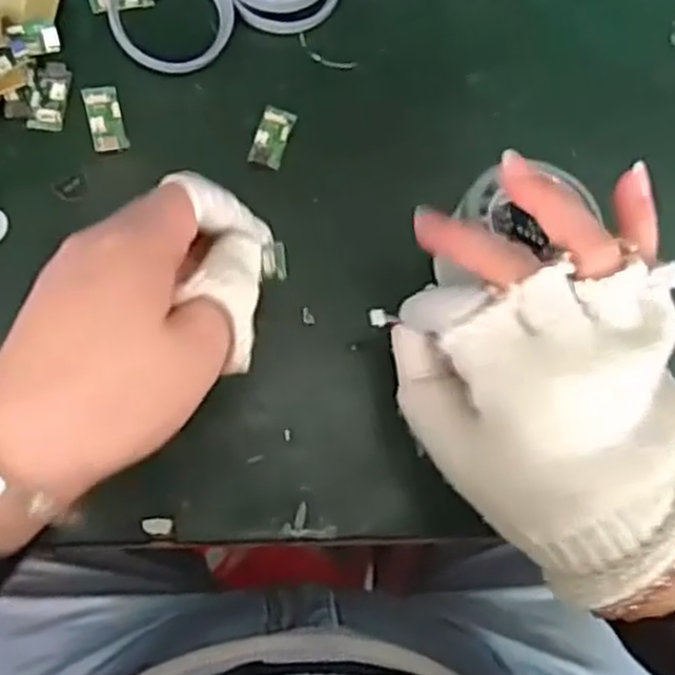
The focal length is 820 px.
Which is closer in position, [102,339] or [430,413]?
[102,339]

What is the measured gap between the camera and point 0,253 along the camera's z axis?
1.168 feet

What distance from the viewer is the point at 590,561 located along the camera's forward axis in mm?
302

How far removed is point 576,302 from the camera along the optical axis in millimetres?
296

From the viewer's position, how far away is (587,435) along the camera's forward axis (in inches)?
11.18

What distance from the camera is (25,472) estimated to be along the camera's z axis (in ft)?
0.797

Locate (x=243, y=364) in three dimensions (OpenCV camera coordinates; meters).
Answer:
(-0.033, 0.009, 0.285)

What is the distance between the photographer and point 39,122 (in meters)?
0.366

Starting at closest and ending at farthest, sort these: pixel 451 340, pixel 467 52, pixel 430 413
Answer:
pixel 451 340, pixel 430 413, pixel 467 52

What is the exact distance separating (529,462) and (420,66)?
215 millimetres

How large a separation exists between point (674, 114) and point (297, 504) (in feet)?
0.900

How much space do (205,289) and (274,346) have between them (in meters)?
0.098

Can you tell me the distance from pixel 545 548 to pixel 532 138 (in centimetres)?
20.3

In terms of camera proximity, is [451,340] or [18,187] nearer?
[451,340]

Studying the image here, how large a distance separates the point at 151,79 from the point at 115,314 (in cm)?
17.1

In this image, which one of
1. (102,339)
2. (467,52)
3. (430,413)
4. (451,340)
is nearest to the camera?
(102,339)

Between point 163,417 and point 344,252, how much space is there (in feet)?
0.472

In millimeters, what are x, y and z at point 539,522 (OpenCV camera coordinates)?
(72, 65, 296)

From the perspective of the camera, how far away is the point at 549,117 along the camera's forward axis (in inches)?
16.18

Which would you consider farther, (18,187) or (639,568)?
(18,187)

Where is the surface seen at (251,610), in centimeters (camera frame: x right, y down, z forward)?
(-4.8, 15.1, 45.7)

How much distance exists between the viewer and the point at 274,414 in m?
0.359

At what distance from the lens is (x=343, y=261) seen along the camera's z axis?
0.380 m
